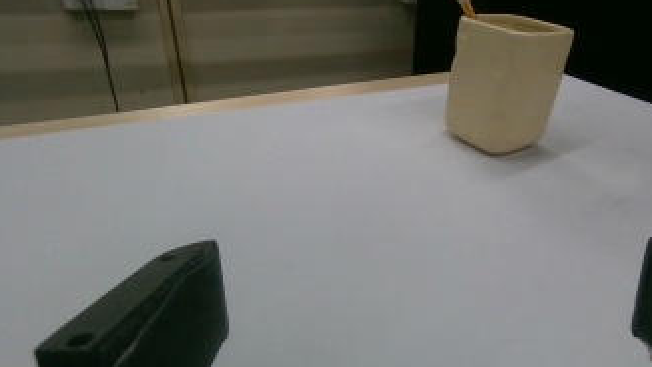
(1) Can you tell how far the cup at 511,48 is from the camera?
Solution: Looks like 13.9 inches.
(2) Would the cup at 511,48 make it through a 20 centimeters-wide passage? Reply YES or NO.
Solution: YES
